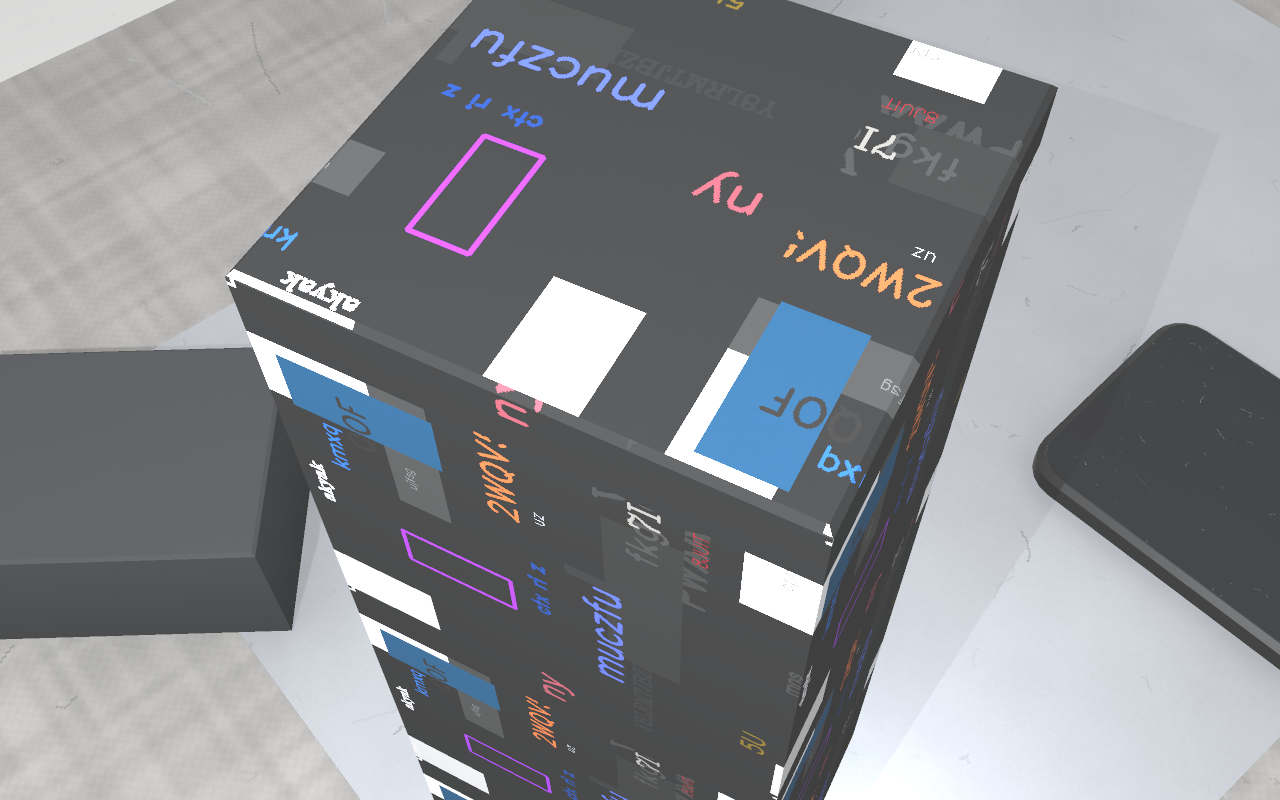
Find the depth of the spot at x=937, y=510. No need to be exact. 0.35m
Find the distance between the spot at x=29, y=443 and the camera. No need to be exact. 0.31m
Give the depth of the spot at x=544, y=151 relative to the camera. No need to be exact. 0.15m
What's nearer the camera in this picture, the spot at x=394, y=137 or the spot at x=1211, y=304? the spot at x=394, y=137
